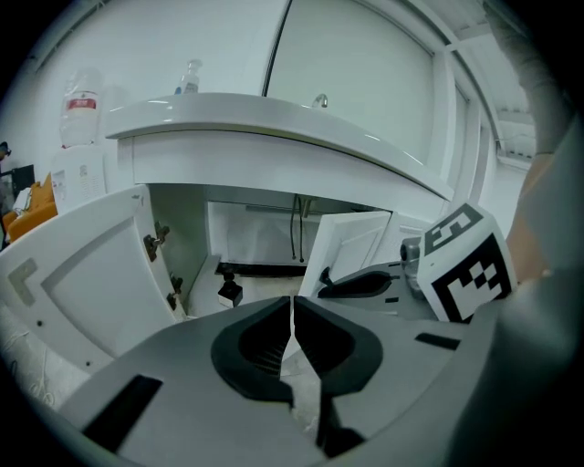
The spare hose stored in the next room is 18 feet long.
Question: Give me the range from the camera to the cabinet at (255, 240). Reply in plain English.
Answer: The range from the camera to the cabinet at (255, 240) is 83.7cm.

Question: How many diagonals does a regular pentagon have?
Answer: A regular pentagon has five diagonals.

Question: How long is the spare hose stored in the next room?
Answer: The spare hose is 18 feet long.

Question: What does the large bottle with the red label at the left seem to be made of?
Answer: Clear plastic

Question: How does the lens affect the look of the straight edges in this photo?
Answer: The wide-angle, fisheye-style lens makes straight edges look curved.

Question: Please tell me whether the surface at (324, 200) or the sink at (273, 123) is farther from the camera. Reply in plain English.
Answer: For the surface at (324, 200) versus the sink at (273, 123), the deeper object is the surface at (324, 200).

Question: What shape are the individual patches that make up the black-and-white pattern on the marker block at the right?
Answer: The patches are square.

